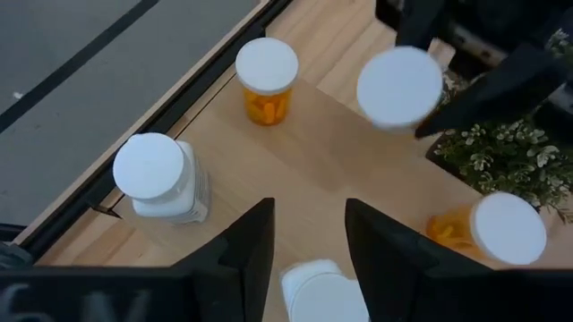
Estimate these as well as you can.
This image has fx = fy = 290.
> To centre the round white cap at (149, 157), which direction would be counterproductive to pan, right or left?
right
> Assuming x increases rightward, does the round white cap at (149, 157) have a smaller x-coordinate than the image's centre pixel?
yes
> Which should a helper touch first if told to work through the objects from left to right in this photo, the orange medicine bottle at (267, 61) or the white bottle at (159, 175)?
the white bottle
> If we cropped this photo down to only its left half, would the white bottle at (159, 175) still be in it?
yes
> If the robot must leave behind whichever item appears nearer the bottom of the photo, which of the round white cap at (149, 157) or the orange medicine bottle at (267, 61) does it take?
the orange medicine bottle
